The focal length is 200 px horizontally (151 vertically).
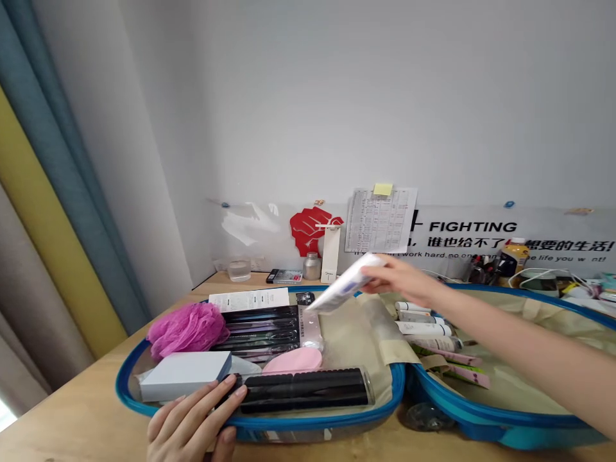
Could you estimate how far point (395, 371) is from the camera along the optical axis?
269 mm

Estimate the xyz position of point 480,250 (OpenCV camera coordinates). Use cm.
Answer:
(63.1, 9.6, 73.0)

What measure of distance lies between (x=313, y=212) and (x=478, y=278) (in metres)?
0.640

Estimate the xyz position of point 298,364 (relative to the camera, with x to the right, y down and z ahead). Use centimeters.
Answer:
(-1.4, 28.2, 31.5)

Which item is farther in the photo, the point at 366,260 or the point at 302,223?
the point at 302,223

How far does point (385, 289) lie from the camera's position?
0.326 m

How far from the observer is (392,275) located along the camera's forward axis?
0.880 feet

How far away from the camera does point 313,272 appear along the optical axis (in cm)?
76.7

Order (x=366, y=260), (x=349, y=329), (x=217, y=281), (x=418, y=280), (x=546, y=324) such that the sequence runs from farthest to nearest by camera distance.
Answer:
(x=217, y=281), (x=546, y=324), (x=349, y=329), (x=366, y=260), (x=418, y=280)

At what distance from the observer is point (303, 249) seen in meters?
0.783

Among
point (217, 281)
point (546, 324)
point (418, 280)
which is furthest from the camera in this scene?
point (217, 281)

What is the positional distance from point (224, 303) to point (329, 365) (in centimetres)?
25.3

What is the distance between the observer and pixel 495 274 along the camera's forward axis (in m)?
0.690

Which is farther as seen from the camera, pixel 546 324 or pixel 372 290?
pixel 546 324

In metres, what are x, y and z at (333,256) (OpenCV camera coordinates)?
(0.093, 0.128, 0.732)

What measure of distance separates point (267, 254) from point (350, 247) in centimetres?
34.2

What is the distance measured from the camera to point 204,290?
0.696m

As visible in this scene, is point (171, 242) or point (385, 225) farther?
point (385, 225)

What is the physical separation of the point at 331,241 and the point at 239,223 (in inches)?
15.08

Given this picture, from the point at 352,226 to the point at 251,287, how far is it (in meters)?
0.459

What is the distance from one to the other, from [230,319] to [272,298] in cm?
13.5

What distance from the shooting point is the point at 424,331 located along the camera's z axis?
400 mm

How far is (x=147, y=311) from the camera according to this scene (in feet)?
2.386
